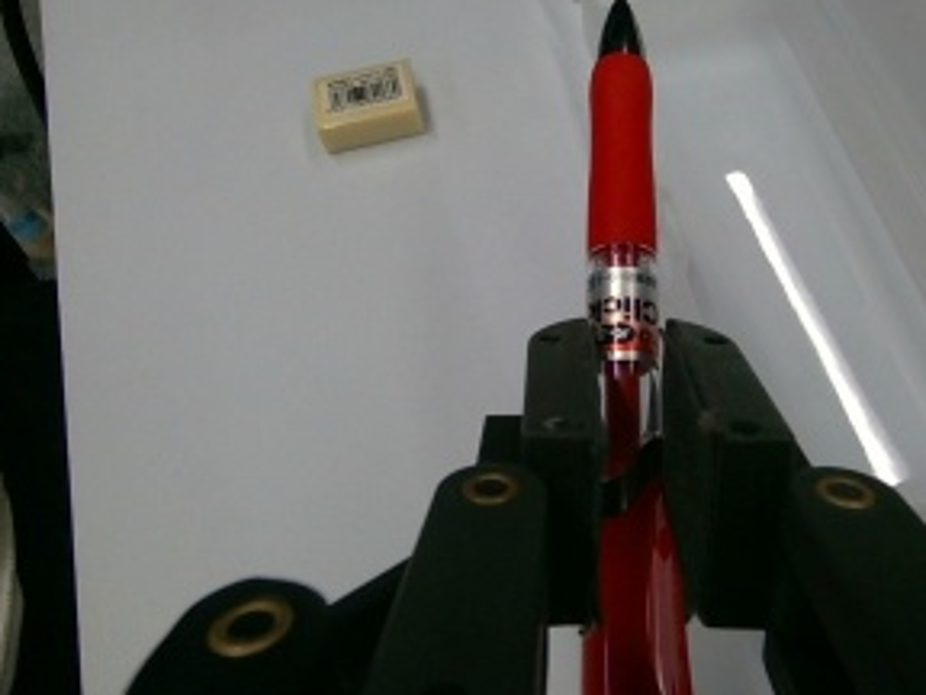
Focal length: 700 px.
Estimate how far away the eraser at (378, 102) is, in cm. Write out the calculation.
Physical span ≈ 3.2 cm
Edge pixels: (315, 118), (415, 94)
Span in pixels = √((415 - 315)² + (118 - 94)²) = 103 px
Depth = focal length × physical span / span in pixels = 700 × 3.2 / 103 = 21.7 cm
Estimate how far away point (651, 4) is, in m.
0.25
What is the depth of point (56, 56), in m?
0.26
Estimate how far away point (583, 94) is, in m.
0.23
